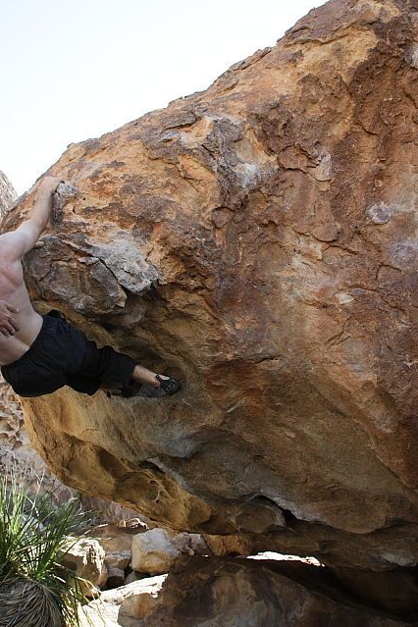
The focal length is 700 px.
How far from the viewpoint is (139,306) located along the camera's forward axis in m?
3.41

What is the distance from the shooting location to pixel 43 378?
10.7ft

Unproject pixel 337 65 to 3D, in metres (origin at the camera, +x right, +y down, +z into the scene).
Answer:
(0.66, -1.28, 3.59)

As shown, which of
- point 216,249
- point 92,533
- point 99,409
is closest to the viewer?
point 216,249

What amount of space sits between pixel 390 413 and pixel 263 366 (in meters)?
0.65

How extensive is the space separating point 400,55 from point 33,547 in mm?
4276

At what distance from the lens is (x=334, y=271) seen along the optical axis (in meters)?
3.41

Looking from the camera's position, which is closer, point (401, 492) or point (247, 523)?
point (401, 492)

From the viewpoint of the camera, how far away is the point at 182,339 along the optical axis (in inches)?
139

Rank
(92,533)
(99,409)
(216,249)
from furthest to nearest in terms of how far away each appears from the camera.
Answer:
(92,533) → (99,409) → (216,249)

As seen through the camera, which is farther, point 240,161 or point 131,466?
point 131,466

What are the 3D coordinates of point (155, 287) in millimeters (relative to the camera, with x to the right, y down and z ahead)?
(-255, -126, 3326)

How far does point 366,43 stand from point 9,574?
4273 mm

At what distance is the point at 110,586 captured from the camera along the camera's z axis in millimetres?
7108

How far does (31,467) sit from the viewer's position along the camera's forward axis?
8973mm

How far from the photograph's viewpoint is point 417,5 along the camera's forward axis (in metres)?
3.55

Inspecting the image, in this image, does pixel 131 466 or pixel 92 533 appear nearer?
pixel 131 466

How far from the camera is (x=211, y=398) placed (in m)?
3.64

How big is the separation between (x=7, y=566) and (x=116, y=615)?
107 cm

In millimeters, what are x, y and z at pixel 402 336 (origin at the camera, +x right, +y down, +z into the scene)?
(901, 105, 3218)

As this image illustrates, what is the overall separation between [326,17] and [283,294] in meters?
1.53

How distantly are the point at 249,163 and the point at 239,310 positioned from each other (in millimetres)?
741

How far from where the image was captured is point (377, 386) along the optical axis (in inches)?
128
